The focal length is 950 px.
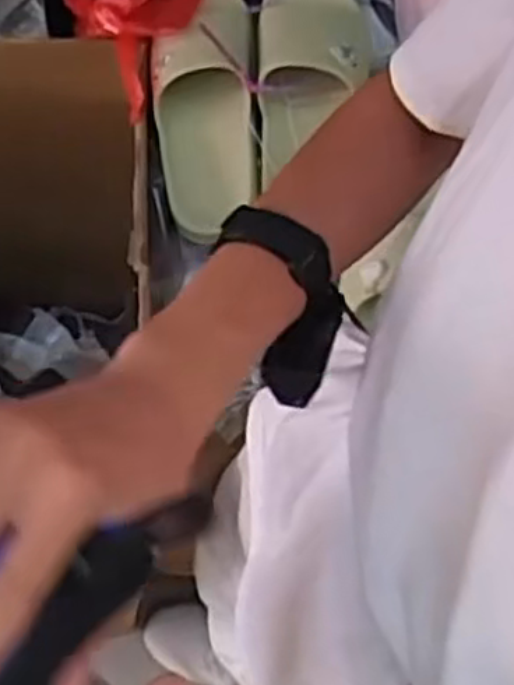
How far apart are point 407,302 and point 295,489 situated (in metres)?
0.18

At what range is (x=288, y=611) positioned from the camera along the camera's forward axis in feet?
1.88

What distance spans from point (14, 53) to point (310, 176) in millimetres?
481

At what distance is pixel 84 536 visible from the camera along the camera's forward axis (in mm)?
362

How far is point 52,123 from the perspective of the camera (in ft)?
3.33

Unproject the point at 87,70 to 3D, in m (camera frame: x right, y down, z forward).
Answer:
(-0.168, -0.268, 0.905)

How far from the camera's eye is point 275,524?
0.61m

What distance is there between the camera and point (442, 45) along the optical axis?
45.3cm

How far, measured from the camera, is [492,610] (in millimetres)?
393

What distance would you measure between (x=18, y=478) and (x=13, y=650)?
59 mm

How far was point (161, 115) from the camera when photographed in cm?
81.6

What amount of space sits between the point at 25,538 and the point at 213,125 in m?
0.54

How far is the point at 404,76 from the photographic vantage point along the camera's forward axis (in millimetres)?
485

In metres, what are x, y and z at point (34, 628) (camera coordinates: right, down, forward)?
(-0.080, 0.101, 0.351)

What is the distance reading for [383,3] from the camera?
0.89m

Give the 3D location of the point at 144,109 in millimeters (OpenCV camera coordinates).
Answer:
(-100, -208, 826)
